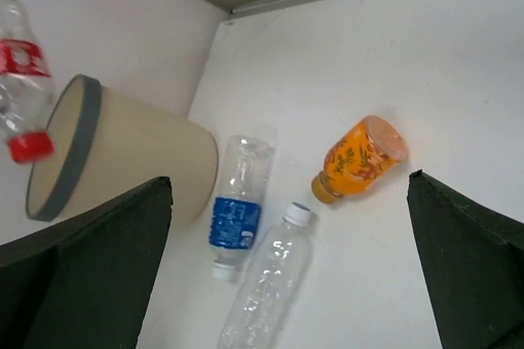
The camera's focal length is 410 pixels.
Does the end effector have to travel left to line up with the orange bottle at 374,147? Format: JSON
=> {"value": false}
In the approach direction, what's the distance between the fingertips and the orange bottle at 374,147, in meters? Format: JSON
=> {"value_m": 0.173}
